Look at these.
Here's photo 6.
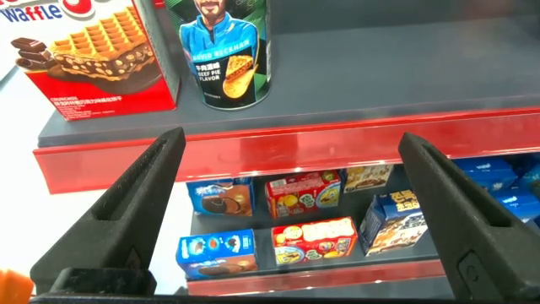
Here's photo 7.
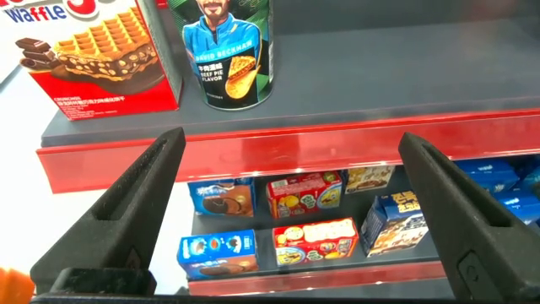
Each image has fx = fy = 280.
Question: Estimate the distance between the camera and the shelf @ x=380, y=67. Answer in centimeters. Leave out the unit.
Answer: 26.1

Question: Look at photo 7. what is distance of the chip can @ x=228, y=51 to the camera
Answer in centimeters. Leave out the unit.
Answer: 19.4

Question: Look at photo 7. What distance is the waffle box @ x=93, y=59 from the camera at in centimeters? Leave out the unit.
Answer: 18.9

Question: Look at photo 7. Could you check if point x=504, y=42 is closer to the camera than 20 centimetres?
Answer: no

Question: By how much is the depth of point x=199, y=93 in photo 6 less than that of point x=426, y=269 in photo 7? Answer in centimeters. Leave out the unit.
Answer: 29.3

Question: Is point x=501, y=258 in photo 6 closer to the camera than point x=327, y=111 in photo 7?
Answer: yes

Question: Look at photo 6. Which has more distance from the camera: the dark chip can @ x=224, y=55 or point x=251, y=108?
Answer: point x=251, y=108

